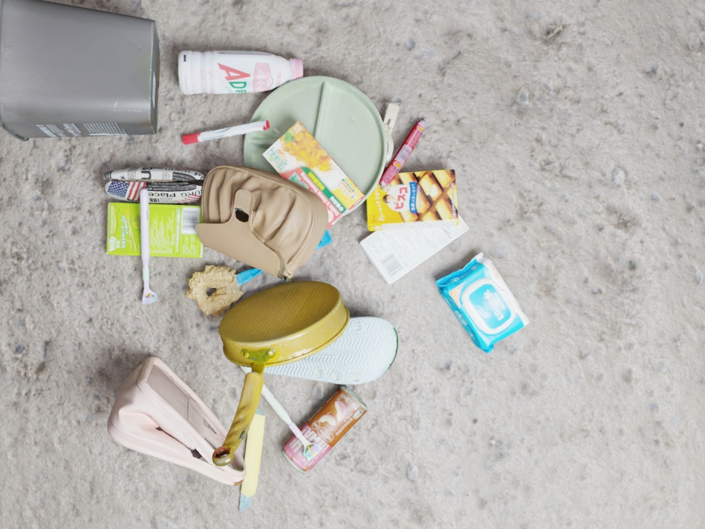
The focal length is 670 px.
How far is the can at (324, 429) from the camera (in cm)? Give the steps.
Opposite edges: (356, 396), (290, 463)
Physical size across the view ~ 15.1 cm
Apparent size = sqrt((356 - 290)**2 + (463 - 396)**2) = 94 px
Distance from the camera = focal length * physical size / apparent size = 670 * 15.1 / 94 = 107.6 cm
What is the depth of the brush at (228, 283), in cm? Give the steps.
Opposite edges: (202, 312), (327, 230)
Physical size across the view ~ 24.1 cm
Apparent size = sqrt((327 - 202)**2 + (312 - 230)**2) = 149 px
Distance from the camera = focal length * physical size / apparent size = 670 * 24.1 / 149 = 108.4 cm
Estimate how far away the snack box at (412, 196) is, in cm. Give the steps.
Opposite edges: (366, 204), (457, 194)
Physical size across the view ~ 14.4 cm
Apparent size = sqrt((457 - 366)**2 + (204 - 194)**2) = 92 px
Distance from the camera = focal length * physical size / apparent size = 670 * 14.4 / 92 = 104.9 cm
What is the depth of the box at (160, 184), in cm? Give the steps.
Opposite edges: (105, 184), (202, 186)
Physical size across the view ~ 15.5 cm
Apparent size = sqrt((202 - 105)**2 + (186 - 184)**2) = 97 px
Distance from the camera = focal length * physical size / apparent size = 670 * 15.5 / 97 = 107.1 cm
